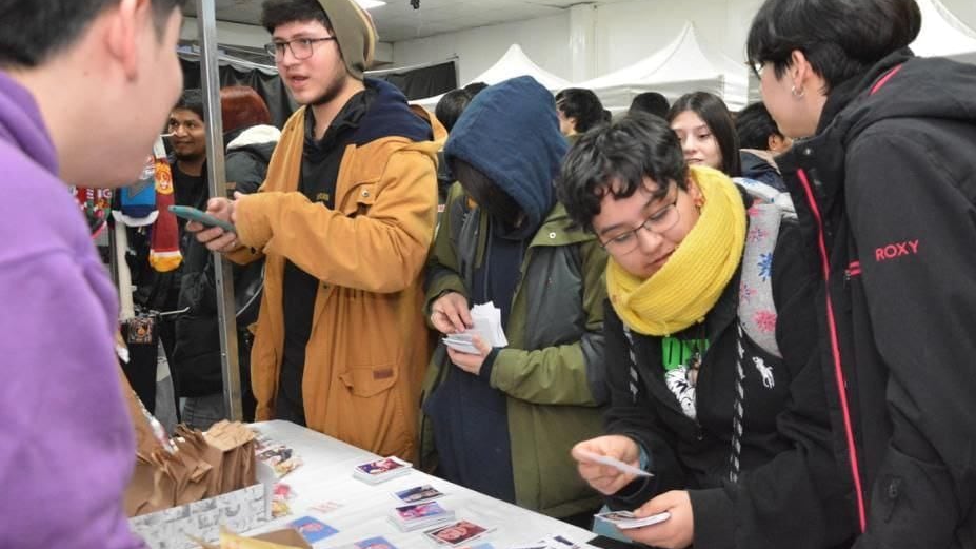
the small white paper slip @ 616,464 depth value ... 1.71m
measured depth of the person wearing glasses in background @ 340,233 ... 2.08m
point 512,422 observed depth ... 2.10m
range offset point 770,418 behind point 897,229 ... 0.28m
